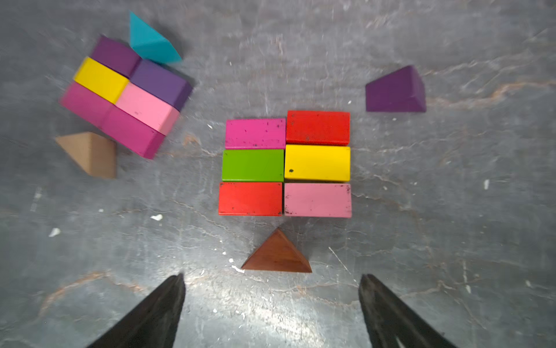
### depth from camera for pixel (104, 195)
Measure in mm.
211 mm.

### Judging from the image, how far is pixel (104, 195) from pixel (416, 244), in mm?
319 mm.

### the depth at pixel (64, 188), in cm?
21.6 cm.

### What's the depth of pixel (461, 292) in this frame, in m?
0.170 m.

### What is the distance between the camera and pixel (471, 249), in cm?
17.4 cm.

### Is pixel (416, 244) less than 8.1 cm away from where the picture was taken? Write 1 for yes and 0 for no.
0

